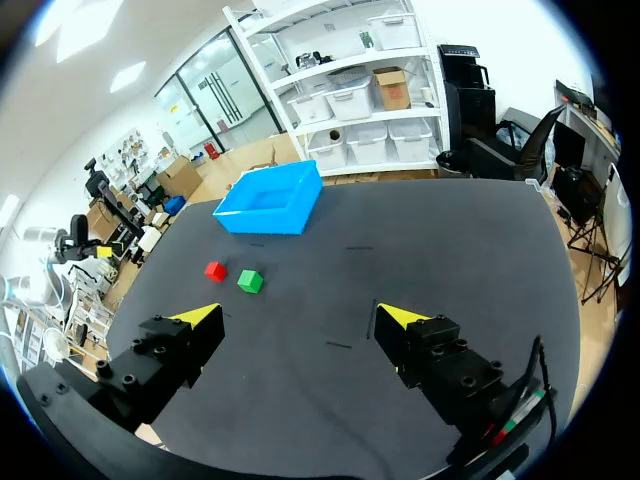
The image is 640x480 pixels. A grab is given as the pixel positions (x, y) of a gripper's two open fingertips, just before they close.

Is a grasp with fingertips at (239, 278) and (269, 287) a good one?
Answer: Yes

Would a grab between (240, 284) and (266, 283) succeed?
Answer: Yes

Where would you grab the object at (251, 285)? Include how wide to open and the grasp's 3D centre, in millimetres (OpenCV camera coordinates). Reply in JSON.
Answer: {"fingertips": [[250, 268], [259, 299]], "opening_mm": 77, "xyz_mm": [-97, 89, 366]}

